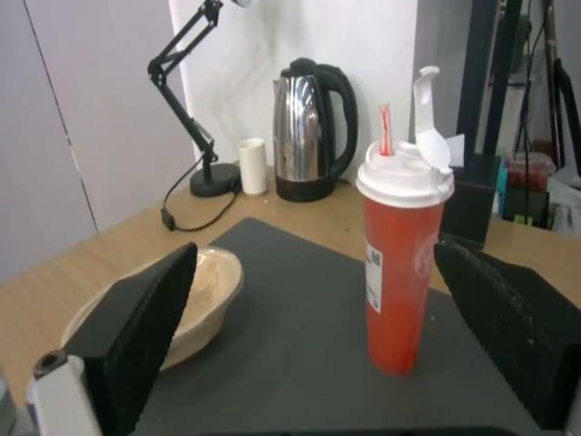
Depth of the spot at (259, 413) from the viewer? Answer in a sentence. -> It's roughly 0.322 meters from the lens.
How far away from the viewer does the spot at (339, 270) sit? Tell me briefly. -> Approximately 0.500 meters.
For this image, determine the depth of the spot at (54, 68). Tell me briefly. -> Roughly 0.900 meters.
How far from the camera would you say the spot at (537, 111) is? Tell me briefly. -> Around 2.486 meters.
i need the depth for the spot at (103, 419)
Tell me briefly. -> Roughly 0.073 meters from the viewpoint.
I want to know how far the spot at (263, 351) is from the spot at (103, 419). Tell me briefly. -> Roughly 0.326 meters.
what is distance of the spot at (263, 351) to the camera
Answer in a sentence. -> It's roughly 0.386 meters from the lens.
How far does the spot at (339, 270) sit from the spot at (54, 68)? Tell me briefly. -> Best guess: 1.003 meters.
